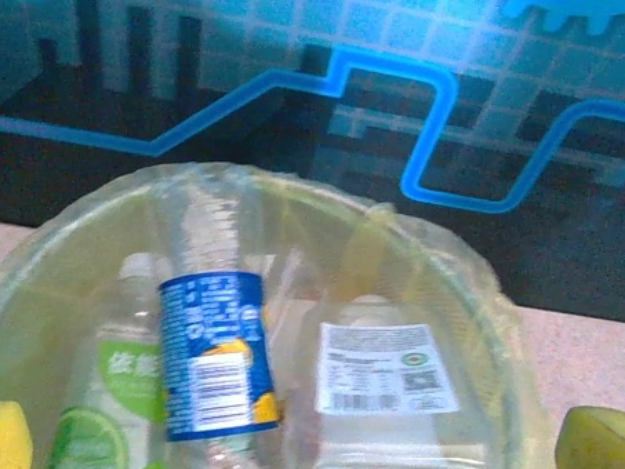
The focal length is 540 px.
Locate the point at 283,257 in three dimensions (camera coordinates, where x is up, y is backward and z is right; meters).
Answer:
(-0.016, -0.390, -0.021)

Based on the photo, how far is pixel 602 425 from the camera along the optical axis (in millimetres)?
83

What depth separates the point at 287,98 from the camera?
1.635ft

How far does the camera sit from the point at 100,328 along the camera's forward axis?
0.950 ft

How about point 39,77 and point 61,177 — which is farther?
point 61,177

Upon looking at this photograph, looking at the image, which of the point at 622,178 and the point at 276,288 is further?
the point at 622,178

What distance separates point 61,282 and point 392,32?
0.329 metres

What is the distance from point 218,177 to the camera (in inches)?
13.26

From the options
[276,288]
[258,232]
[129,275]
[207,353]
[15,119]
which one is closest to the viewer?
[207,353]

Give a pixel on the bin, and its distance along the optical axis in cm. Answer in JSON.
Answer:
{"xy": [450, 250], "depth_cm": 33.4}

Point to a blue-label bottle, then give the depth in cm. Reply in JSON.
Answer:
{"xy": [215, 353], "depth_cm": 25.0}

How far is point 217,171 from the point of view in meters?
0.338

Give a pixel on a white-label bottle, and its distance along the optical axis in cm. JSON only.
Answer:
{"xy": [385, 370], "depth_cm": 26.2}

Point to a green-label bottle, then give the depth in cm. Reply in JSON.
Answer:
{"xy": [105, 422], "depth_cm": 25.9}

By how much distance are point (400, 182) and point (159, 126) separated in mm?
253

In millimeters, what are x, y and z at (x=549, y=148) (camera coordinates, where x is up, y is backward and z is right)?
(84, -534, 231)

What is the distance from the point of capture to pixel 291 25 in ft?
1.473

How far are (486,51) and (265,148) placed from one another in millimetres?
220

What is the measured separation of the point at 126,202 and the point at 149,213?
15mm

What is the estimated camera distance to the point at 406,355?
0.900 feet

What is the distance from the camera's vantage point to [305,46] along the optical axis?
46.2 centimetres
